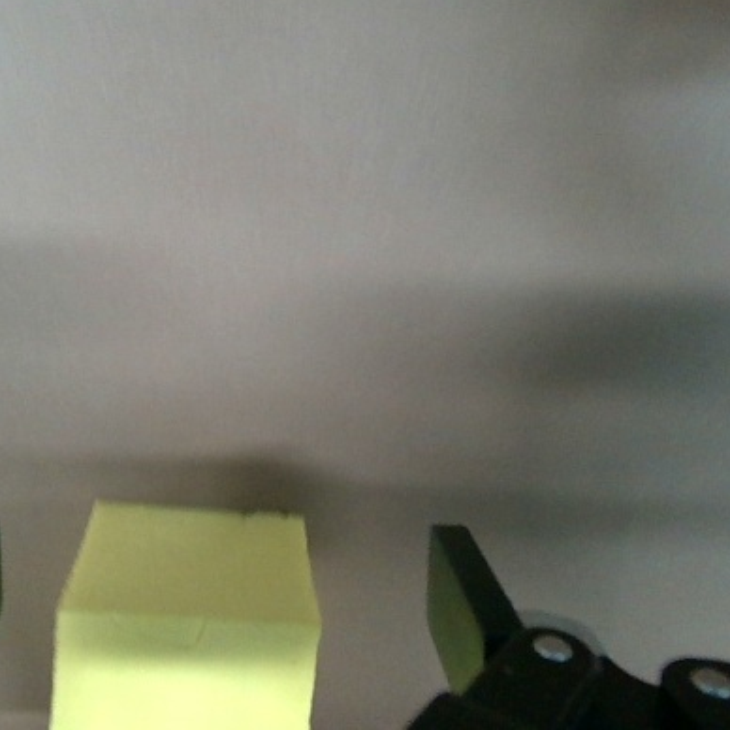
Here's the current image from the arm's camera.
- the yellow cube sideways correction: 0.3 in left
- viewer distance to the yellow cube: 6.8 in
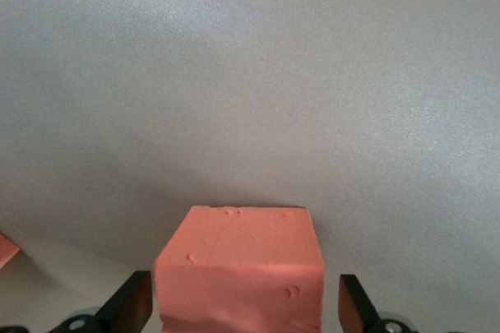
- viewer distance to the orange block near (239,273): 4.5 in
